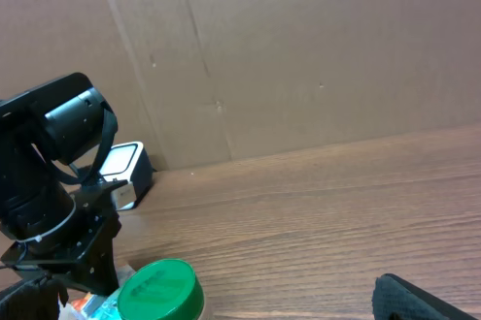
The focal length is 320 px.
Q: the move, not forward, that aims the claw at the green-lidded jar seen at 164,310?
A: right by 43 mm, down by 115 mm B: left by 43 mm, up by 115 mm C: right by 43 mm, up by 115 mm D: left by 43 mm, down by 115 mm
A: D
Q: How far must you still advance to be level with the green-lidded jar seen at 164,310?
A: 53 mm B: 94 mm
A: B
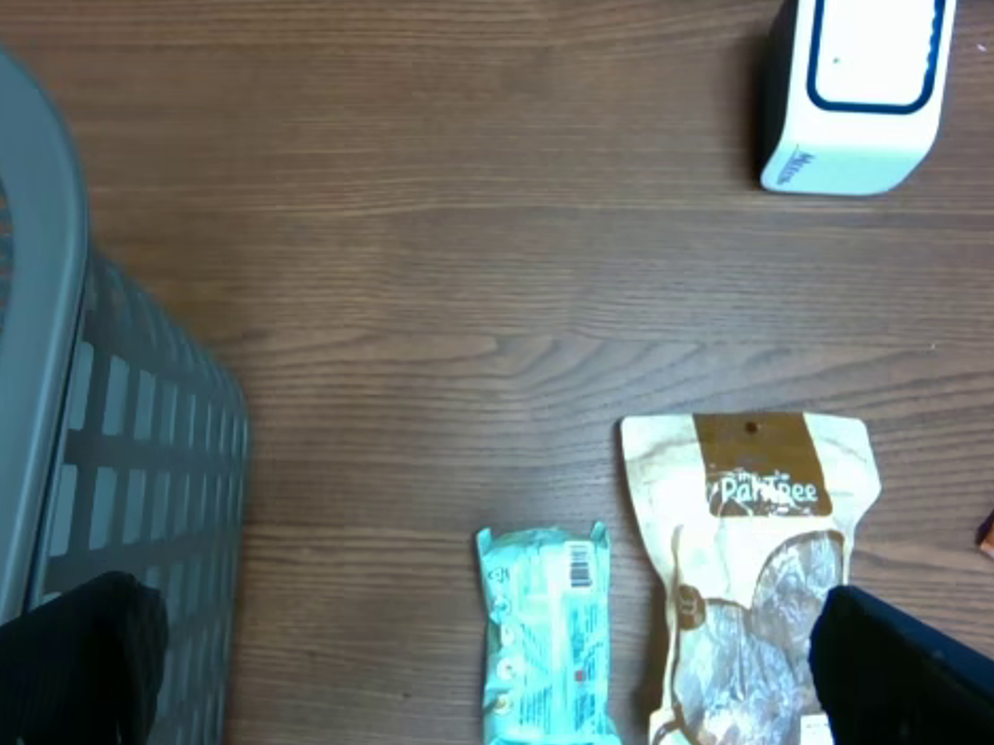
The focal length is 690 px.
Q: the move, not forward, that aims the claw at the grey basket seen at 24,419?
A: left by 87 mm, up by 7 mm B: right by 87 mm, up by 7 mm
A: A
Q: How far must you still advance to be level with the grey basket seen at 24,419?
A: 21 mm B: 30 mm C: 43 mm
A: C
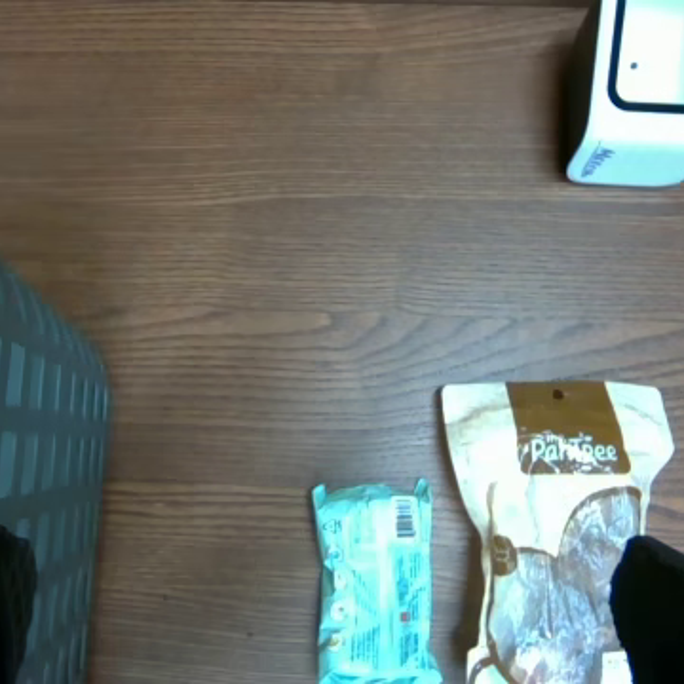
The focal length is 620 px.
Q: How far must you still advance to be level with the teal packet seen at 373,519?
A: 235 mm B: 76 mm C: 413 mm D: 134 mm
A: A
